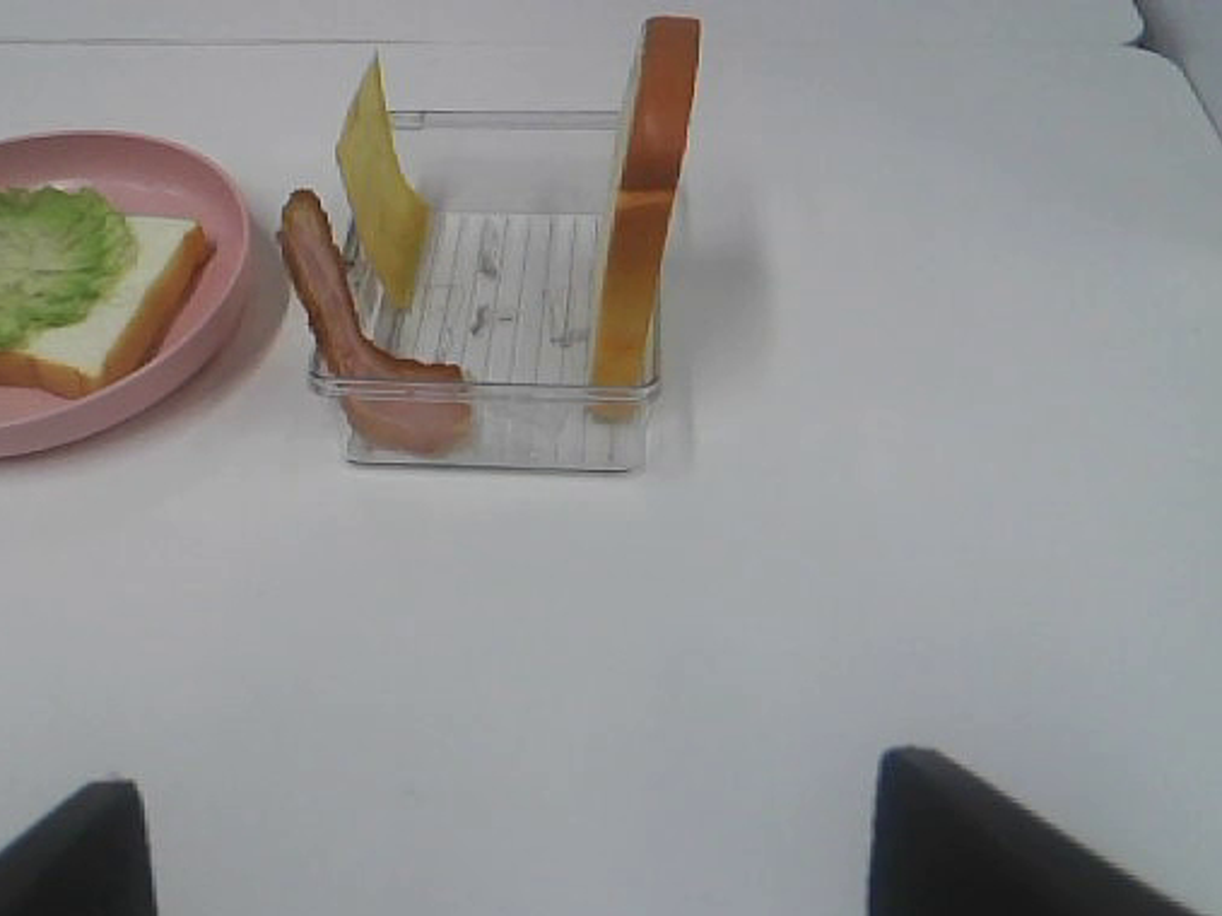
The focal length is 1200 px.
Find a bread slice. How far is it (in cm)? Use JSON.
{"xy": [661, 90], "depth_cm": 42.0}
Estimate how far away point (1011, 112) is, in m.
0.628
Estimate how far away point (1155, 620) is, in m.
0.419
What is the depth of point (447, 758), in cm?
39.6
